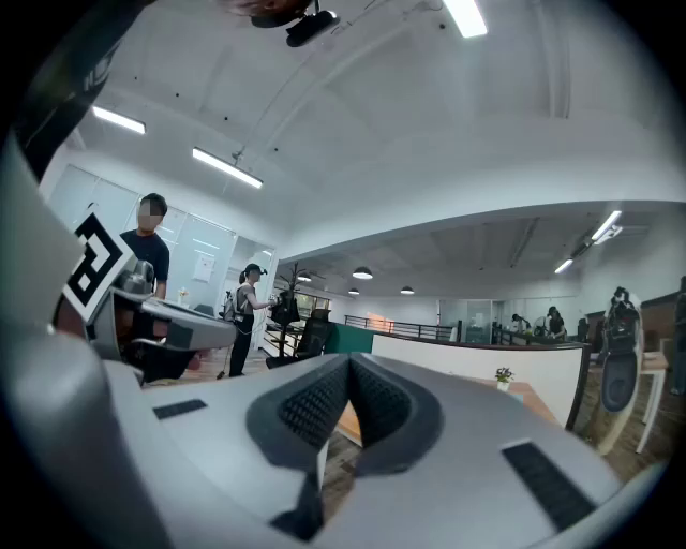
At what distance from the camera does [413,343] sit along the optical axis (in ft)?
4.186

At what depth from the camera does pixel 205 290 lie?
243.2cm

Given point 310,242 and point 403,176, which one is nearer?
point 403,176

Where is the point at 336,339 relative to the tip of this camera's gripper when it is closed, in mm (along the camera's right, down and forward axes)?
(-172, 760, 1764)

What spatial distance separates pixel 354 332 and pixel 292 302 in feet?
3.221

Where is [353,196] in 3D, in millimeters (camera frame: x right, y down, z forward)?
(38, -1232, 2486)

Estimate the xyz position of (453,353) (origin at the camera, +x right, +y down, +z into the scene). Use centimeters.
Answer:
(79.0, 62.1, 104.2)

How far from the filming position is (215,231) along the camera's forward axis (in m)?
2.641

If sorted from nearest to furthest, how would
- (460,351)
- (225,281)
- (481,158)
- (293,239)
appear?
(460,351) → (481,158) → (225,281) → (293,239)

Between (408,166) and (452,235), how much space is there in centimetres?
299.9

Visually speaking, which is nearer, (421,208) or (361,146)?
(421,208)

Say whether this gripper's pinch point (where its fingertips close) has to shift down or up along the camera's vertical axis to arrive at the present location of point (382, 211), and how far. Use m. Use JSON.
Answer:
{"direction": "up", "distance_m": 0.835}

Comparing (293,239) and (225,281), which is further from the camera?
(293,239)

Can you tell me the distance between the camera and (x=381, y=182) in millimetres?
2158

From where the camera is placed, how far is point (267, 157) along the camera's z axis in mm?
2484

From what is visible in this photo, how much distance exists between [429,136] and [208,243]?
4188 mm

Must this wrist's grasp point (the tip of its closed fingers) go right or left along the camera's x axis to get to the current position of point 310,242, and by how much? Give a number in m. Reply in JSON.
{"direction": "left", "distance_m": 0.754}

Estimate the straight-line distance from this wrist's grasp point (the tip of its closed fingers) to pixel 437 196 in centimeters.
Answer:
190.8

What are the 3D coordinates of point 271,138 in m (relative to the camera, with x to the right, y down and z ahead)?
(-1.313, -2.219, 2.070)

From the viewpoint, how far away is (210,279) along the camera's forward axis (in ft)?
8.306

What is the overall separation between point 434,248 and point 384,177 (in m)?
3.617

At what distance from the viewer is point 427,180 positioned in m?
1.662

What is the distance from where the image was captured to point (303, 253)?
3.007m

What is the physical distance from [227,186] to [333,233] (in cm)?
262.8

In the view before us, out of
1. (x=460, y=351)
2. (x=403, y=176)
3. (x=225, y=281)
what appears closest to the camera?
(x=460, y=351)

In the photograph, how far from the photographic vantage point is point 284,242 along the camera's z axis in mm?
3730

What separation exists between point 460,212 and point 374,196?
121.2 centimetres
